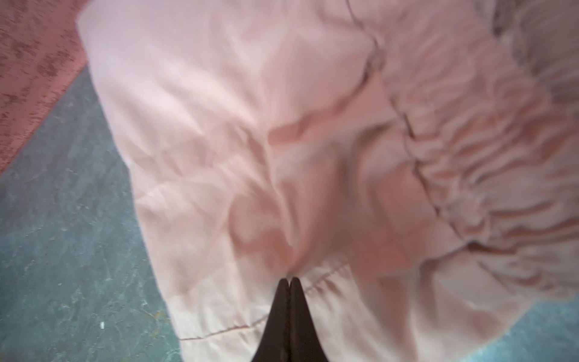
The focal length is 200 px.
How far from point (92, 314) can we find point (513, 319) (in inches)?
15.06

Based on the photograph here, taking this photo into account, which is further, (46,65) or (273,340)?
(46,65)

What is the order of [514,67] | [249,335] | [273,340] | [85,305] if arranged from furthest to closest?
[85,305], [249,335], [514,67], [273,340]

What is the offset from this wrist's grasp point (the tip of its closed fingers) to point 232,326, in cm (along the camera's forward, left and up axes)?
(3.4, 3.2, -3.8)

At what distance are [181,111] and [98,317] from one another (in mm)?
263

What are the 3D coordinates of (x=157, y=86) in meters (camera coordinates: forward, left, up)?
(0.146, 0.092, 0.060)

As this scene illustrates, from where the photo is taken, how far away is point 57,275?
273 millimetres

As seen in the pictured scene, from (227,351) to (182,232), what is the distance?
0.077 meters

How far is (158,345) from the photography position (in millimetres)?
200

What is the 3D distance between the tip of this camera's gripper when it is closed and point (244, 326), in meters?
0.054

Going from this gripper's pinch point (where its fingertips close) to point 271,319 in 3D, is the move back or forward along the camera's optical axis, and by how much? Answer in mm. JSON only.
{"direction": "back", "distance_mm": 25}

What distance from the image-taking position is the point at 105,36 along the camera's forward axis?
0.517 ft

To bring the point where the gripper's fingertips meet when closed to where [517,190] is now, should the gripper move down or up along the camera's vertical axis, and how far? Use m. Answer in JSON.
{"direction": "up", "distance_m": 0.044}

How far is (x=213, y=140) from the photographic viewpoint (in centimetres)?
13.8

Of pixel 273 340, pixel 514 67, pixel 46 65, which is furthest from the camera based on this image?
pixel 46 65

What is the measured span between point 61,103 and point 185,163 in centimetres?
28.9

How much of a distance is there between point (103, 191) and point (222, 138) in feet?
0.665

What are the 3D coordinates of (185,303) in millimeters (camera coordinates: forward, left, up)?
(136, 67, -81)

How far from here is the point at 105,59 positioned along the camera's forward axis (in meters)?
0.158

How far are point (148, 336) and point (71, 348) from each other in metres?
0.151

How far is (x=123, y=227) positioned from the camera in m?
0.224

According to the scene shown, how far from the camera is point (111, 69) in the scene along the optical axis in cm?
15.6

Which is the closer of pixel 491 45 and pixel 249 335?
pixel 491 45

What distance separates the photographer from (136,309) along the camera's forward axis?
21.4cm

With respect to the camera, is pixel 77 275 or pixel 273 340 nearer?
pixel 273 340

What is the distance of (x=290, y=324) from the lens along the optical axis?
0.067 meters

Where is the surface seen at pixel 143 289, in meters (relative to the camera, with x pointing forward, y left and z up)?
(0.210, 0.148, -0.110)
